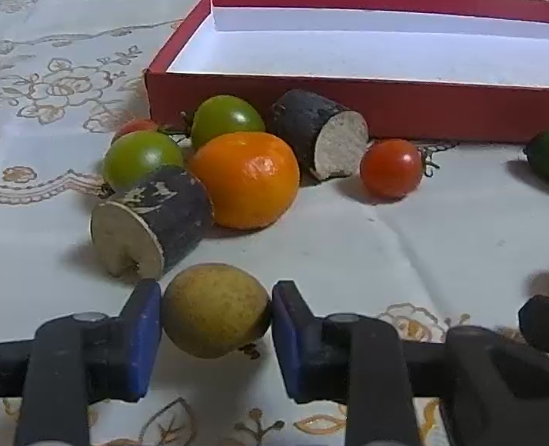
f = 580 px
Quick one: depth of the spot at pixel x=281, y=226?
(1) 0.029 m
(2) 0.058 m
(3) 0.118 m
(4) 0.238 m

(4)

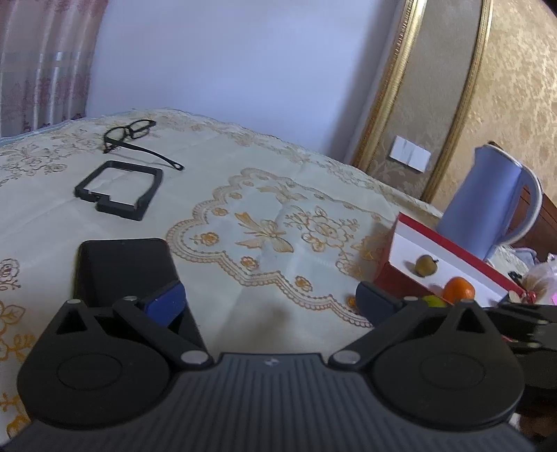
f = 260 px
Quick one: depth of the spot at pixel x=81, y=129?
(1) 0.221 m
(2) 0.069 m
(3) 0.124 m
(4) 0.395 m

(4)

